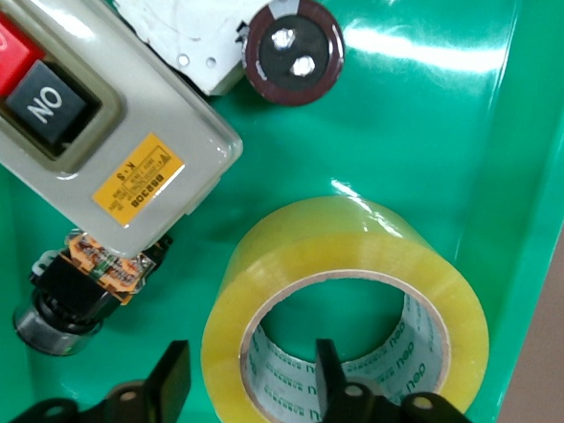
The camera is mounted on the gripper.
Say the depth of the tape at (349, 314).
Depth: 19.3 centimetres.
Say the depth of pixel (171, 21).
Depth: 11.9 centimetres.
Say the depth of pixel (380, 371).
Depth: 18.5 centimetres.
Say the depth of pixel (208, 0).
Depth: 11.8 centimetres.
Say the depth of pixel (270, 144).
Depth: 16.6 centimetres.
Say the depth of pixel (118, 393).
Depth: 11.3 centimetres.
